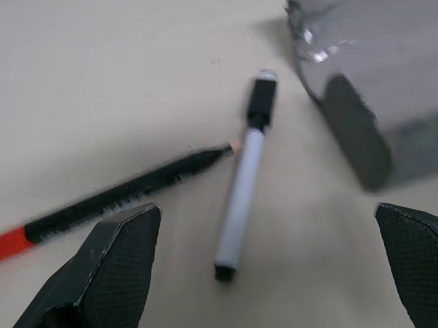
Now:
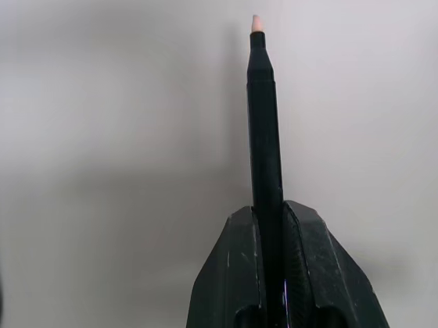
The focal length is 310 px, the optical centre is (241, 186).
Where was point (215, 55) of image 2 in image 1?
[111, 138]
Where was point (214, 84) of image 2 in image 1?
[107, 157]
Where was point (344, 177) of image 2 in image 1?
[197, 213]
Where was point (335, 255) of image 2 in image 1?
on the gripper
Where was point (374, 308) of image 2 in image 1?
on the gripper
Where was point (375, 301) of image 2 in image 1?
on the gripper
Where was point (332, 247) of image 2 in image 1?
on the gripper
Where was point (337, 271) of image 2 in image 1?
on the gripper
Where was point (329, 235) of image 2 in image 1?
on the gripper
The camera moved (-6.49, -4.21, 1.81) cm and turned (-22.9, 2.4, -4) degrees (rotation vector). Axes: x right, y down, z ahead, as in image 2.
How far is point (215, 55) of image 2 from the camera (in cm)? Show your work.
In image 1: (111, 138)
Lens distortion: small
Corrected for the turn = (111, 138) rotated by (22.9, -2.4, 4) degrees = (81, -20)
Parallax in x = 81 - 215 = -134 px
Pixels from centre = 81 - 241 = -160 px
Depth = (focal length * move right - pixels from centre * move ahead) / parallax = (310 * (-6.49) - (-160) * 1.81) / (-134) = (-2011.9 - (-289.6)) / (-134) = -1722.3 / (-134) = 12.9 cm
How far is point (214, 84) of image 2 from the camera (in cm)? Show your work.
In image 1: (107, 157)
Lens distortion: small
Corrected for the turn = (107, 157) rotated by (22.9, -2.4, 4) degrees = (79, 5)
Parallax in x = 79 - 214 = -135 px
Pixels from centre = 79 - 241 = -162 px
Depth = (focal length * move right - pixels from centre * move ahead) / parallax = (310 * (-6.49) - (-162) * 1.81) / (-135) = (-2011.9 - (-293.22)) / (-135) = -1718.68 / (-135) = 12.7 cm
